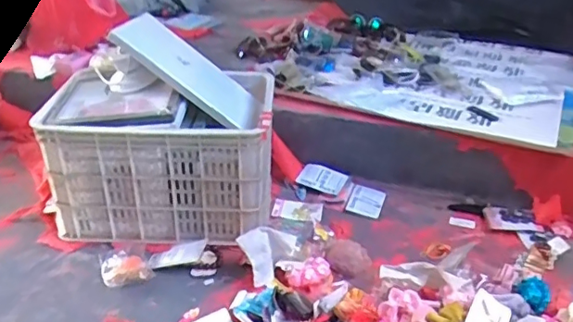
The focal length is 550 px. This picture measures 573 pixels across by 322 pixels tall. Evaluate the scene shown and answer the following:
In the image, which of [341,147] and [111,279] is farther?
[341,147]

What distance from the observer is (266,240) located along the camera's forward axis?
47.54 inches

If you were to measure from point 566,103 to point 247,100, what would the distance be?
38.25 inches

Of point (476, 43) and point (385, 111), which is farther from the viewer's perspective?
point (476, 43)

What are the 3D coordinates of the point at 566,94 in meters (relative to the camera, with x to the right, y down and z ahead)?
(0.852, -0.202, 1.671)

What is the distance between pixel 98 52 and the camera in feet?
5.983

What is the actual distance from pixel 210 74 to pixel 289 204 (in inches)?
16.05

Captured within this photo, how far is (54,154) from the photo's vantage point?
1.205m

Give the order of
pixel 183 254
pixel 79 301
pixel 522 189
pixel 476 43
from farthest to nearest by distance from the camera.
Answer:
pixel 476 43 > pixel 522 189 > pixel 183 254 > pixel 79 301

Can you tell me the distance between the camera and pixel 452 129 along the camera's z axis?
57.59 inches

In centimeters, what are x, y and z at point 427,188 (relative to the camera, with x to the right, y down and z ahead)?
(40.3, 7.8, 156.3)

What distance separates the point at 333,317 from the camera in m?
1.047

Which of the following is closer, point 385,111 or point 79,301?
point 79,301

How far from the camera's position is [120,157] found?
1.211 m

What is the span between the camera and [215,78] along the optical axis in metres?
1.435

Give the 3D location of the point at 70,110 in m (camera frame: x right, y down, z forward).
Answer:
(-0.490, -0.115, 1.247)

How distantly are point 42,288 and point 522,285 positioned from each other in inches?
39.50

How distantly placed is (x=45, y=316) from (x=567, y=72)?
1.770 metres

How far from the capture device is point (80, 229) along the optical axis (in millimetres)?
1317

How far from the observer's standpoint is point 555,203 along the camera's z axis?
1.370 metres

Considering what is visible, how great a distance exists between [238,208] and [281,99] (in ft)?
1.587

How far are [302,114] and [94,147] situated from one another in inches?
24.33

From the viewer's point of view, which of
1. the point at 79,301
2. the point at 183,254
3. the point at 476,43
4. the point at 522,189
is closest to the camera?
the point at 79,301
